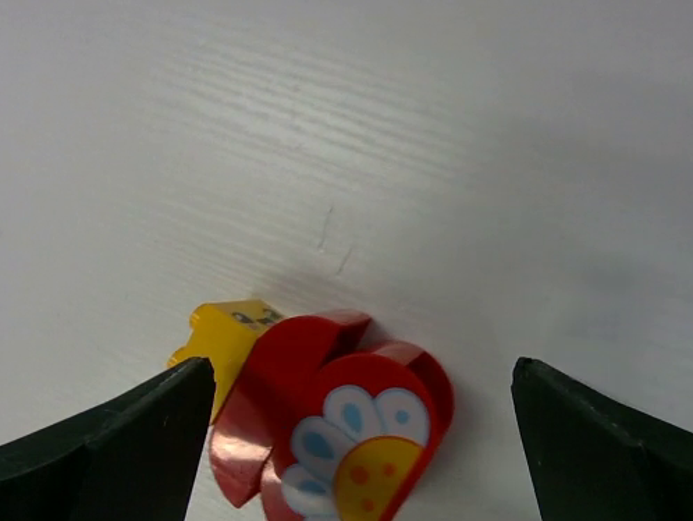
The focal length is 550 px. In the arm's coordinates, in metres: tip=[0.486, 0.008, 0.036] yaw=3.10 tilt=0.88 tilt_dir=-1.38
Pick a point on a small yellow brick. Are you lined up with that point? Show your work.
Small yellow brick: at (223, 340)
Spot straight below the gripper: (361, 369)
Gap right in the image ≈ -0.042 m
Gap up in the image ≈ 0.007 m
Image right, in the arm's axes = (cos(yaw), sin(yaw)) = (cos(3.10), sin(3.10)) = (-0.999, 0.042)
Image up, in the arm's axes = (-sin(yaw), cos(yaw)) = (-0.042, -0.999)
Move = gap right · image right + gap up · image up = -0.042 · (-0.999, 0.042) + 0.007 · (-0.042, -0.999) = (0.042, -0.009) m
Goal = tip + move = (0.486, 0.008) + (0.042, -0.009) = (0.528, -0.001) m
Length of the move = √(0.042² + (-0.009)²) = 0.043 m
Lined up (within 0.02 m)? 0.043 ≥ 0.02, so no
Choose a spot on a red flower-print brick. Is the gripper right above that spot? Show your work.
Red flower-print brick: at (351, 470)
Spot straight below the gripper: (361, 369)
Gap right in the image ≈ -0.003 m
Gap up in the image ≈ -0.028 m
Image right, in the arm's axes = (cos(yaw), sin(yaw)) = (cos(3.10), sin(3.10)) = (-0.999, 0.042)
Image up, in the arm's axes = (-sin(yaw), cos(yaw)) = (-0.042, -0.999)
Move = gap right · image right + gap up · image up = -0.003 · (-0.999, 0.042) + (-0.028) · (-0.042, -0.999) = (0.004, 0.028) m
Goal = tip + move = (0.486, 0.008) + (0.004, 0.028) = (0.490, 0.036) m
Length of the move = √(0.004² + 0.028²) = 0.028 m
Lined up (within 0.02 m)? 0.028 ≥ 0.02, so no
